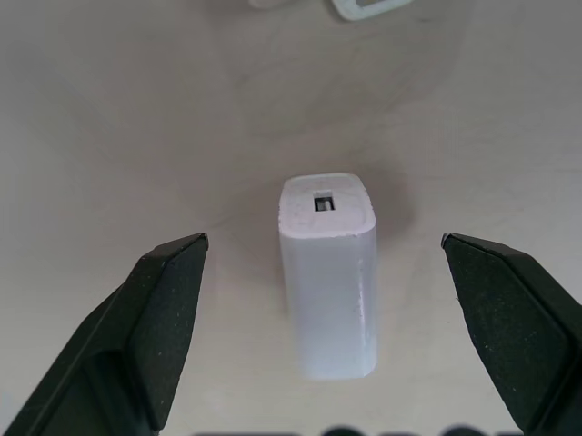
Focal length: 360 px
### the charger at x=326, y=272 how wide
Something like 2.4 cm.

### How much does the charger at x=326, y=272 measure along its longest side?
I'd say 6.2 cm.

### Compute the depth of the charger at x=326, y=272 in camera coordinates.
Depth: 9.3 cm.

